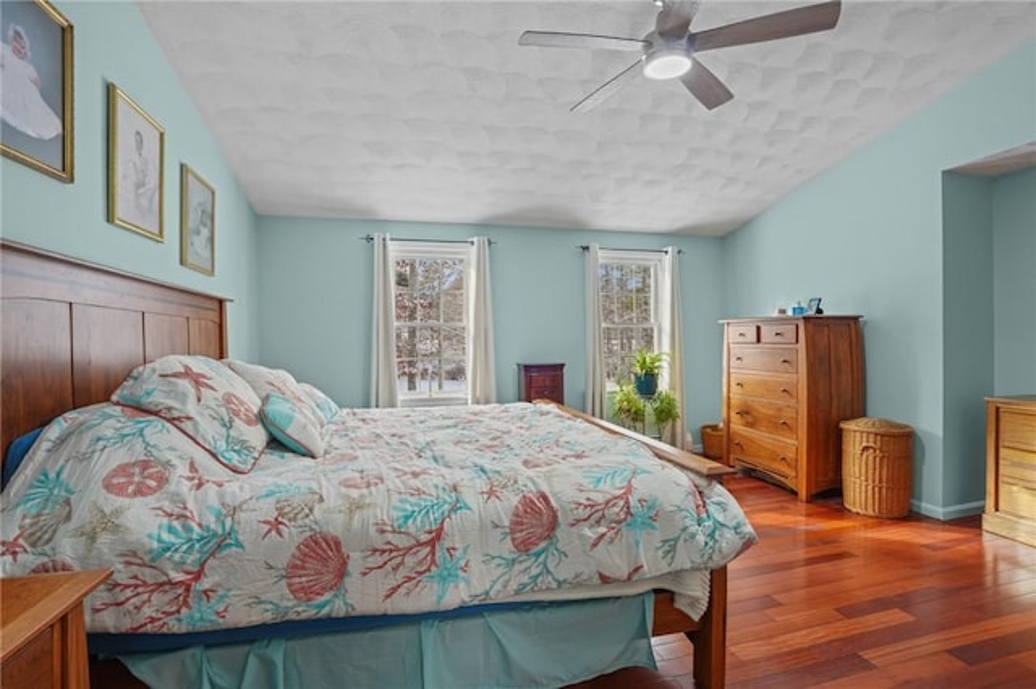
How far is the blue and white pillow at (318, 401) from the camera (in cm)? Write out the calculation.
Edges: (301, 382), (336, 417)
True span: about 27.1 cm
Span in pixels = sqrt((336 - 301)^2 + (417 - 382)^2) = 49 px
Focal length: about 500 px
Depth = focal length * true span / span in pixels = 500 * 27.1 / 49 = 276.5 cm
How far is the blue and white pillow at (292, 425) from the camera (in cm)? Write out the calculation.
Edges: (262, 401), (324, 451)
True span: about 29.7 cm
Span in pixels = sqrt((324 - 262)^2 + (451 - 401)^2) = 80 px
Depth = focal length * true span / span in pixels = 500 * 29.7 / 80 = 185.6 cm
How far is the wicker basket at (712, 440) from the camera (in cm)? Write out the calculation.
Edges: (712, 423), (714, 460)
True span: about 37.2 cm
Span in pixels = sqrt((714 - 712)^2 + (460 - 423)^2) = 37 px
Depth = focal length * true span / span in pixels = 500 * 37.2 / 37 = 502.7 cm
